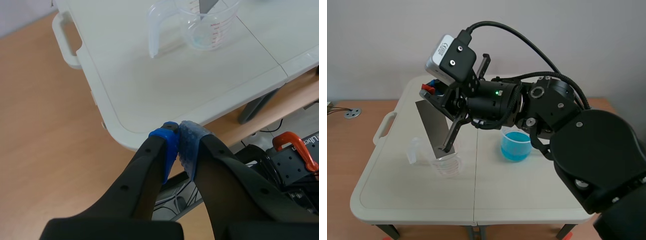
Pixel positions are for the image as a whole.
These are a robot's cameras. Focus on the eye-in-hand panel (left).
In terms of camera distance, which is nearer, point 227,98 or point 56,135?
point 227,98

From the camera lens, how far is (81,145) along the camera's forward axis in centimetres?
52.9

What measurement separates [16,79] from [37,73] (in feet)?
0.235

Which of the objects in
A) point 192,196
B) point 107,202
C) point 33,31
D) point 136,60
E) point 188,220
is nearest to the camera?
point 107,202

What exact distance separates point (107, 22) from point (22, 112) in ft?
1.376

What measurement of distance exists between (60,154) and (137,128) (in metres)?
0.348

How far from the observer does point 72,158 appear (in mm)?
521

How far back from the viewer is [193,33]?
0.288 m

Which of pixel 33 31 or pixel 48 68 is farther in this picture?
pixel 33 31

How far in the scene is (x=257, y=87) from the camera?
0.925ft

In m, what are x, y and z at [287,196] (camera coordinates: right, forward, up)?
(0.252, 0.387, -0.143)

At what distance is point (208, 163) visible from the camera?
9.5cm

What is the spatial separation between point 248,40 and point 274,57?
0.157 ft

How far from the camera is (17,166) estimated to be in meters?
0.531

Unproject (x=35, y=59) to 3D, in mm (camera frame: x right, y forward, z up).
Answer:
(-413, 639, 212)

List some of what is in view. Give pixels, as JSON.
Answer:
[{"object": "clear beaker", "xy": [204, 25]}]

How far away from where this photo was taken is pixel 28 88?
60.7cm

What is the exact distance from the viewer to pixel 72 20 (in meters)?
0.378
